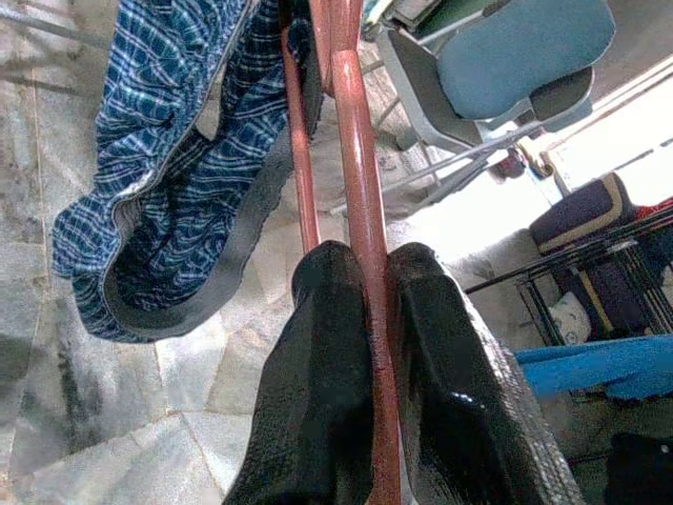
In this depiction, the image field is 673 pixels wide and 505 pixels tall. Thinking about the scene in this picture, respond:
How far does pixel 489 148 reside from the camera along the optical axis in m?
1.239

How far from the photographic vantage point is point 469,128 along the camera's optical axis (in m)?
1.295

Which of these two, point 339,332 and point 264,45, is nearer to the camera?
point 339,332

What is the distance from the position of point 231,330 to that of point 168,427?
23.5cm

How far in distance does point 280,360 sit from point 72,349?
2.837 feet

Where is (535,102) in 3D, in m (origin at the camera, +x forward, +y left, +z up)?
(1.224, -0.571, 0.415)

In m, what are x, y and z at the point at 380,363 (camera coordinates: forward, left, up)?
(0.086, -0.009, -0.023)

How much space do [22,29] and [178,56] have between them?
104.1cm

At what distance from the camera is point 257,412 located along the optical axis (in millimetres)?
62

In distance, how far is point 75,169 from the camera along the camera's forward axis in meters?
0.900

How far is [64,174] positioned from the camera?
2.903 ft

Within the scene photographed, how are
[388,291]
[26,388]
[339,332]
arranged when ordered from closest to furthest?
[339,332] < [388,291] < [26,388]

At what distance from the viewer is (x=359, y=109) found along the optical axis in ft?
0.350

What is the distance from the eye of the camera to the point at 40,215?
0.830 metres

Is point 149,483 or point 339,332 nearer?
point 339,332

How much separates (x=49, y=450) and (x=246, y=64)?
768 mm

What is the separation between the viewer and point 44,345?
0.751 metres
